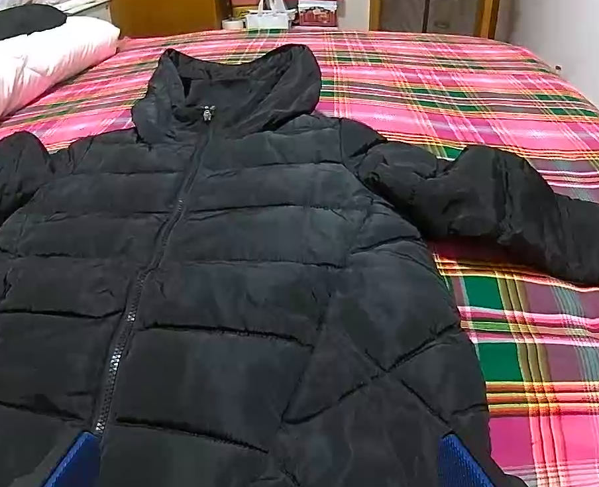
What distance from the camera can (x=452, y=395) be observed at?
0.243 m

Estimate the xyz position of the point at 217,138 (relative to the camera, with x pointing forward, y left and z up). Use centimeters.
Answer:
(50.9, 10.3, 13.9)

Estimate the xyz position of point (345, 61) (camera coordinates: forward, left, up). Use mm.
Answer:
(903, -114, 437)

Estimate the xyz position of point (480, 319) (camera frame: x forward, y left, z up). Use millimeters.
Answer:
(326, -159, -60)

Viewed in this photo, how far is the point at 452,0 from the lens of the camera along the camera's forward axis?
2595 mm

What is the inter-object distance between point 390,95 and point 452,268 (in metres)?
0.474

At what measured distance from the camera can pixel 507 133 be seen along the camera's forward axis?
61.0 cm

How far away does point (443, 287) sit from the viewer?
31.8 cm

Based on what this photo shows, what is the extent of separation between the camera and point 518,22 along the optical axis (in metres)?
2.176

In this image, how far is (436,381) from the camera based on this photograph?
0.252 metres

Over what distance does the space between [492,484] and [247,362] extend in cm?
20.5

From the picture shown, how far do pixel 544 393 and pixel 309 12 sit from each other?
2.710 m

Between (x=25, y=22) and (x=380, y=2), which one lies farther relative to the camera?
(x=380, y=2)

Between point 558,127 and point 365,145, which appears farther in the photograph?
point 558,127

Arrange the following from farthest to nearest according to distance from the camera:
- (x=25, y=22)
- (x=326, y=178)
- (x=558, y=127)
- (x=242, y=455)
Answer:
(x=25, y=22), (x=558, y=127), (x=326, y=178), (x=242, y=455)

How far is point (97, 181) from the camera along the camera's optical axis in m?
0.447

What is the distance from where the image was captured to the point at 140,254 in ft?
1.150

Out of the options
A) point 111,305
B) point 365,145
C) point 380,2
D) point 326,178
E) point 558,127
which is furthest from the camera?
point 380,2

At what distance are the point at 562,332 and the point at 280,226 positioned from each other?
281 millimetres

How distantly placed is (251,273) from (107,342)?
0.126 m

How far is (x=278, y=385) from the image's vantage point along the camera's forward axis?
9.98 inches

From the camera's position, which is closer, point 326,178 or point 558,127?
point 326,178

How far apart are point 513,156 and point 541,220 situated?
0.087m
